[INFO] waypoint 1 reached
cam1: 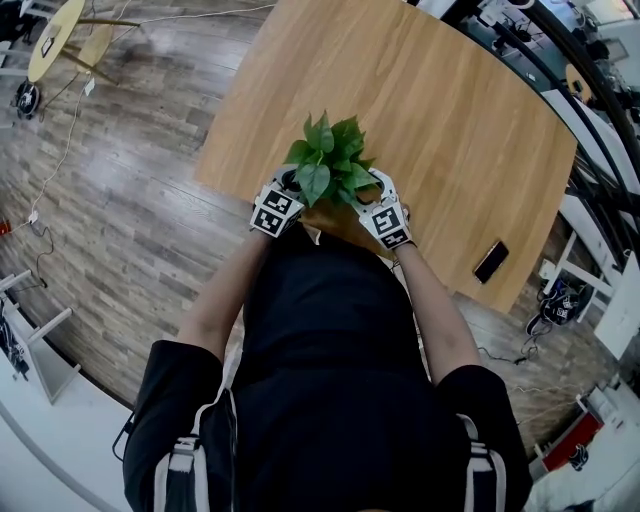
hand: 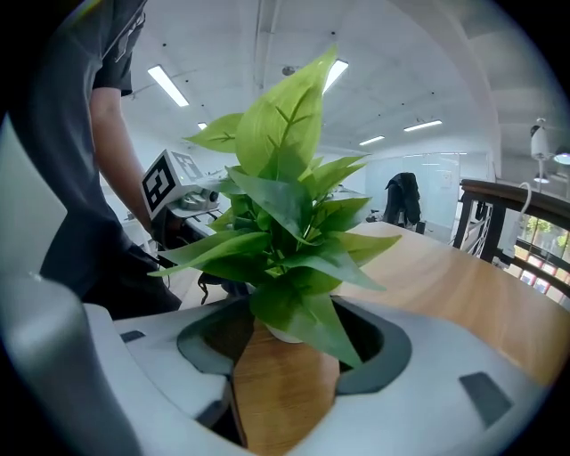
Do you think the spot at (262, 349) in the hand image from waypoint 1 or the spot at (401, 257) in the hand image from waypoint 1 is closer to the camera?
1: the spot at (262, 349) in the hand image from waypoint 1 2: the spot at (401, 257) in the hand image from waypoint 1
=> 1
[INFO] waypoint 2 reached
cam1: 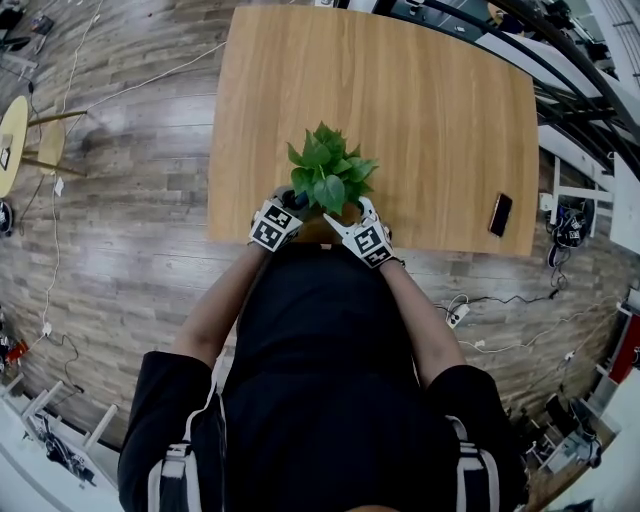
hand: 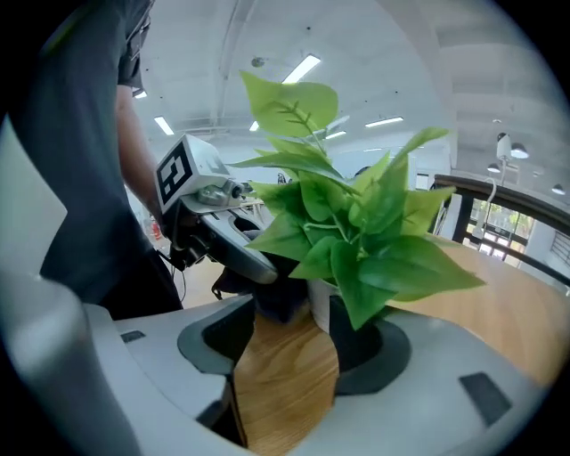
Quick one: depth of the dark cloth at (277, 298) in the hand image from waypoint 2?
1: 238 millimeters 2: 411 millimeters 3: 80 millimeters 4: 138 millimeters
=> 4
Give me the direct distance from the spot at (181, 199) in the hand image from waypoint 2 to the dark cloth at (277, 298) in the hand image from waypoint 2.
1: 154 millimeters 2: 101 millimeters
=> 1
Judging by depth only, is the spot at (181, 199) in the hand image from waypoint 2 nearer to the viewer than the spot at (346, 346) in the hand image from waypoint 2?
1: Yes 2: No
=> 2
